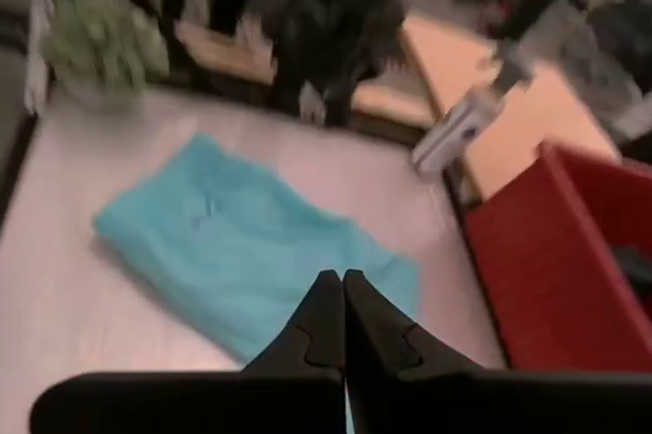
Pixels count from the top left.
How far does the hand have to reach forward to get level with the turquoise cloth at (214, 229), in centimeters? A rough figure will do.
41 centimeters.
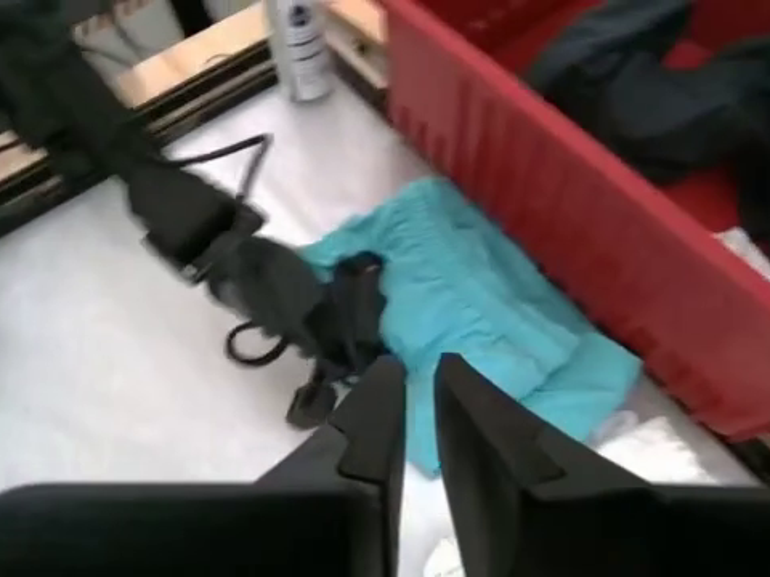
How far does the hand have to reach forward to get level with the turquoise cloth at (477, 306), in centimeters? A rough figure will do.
38 centimeters.
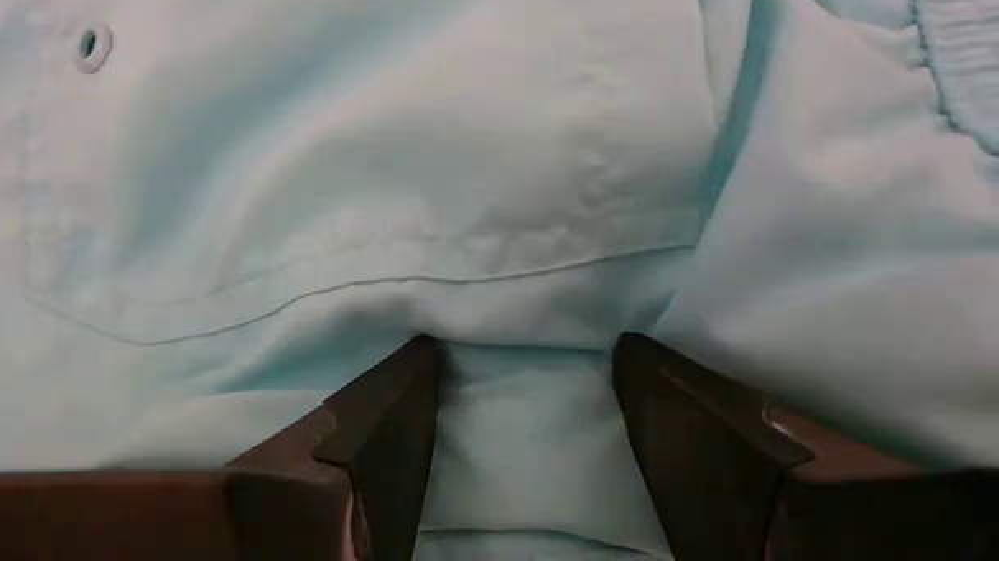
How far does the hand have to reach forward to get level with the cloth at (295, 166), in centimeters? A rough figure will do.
2 centimeters.
